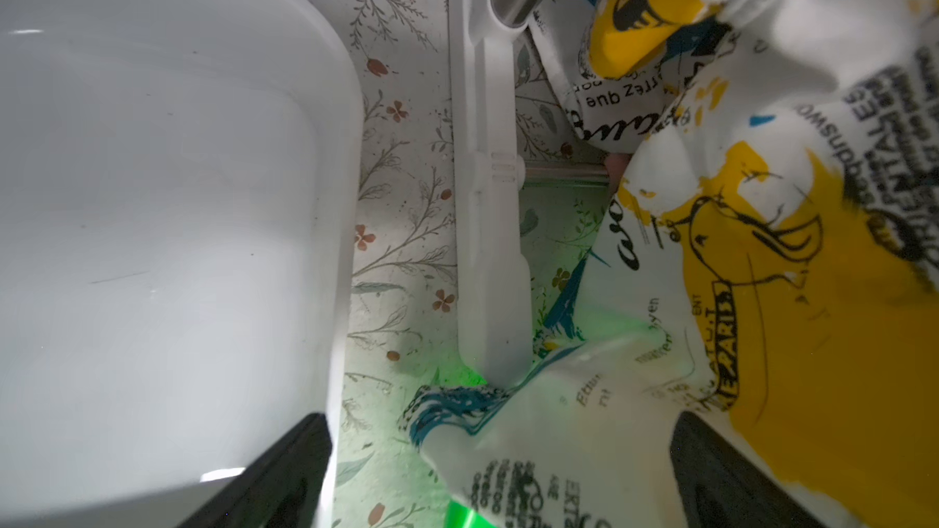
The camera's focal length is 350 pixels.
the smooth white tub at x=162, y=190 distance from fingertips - 18.4 cm.
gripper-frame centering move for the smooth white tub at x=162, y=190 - 15.6 cm left, then 3.1 cm up.
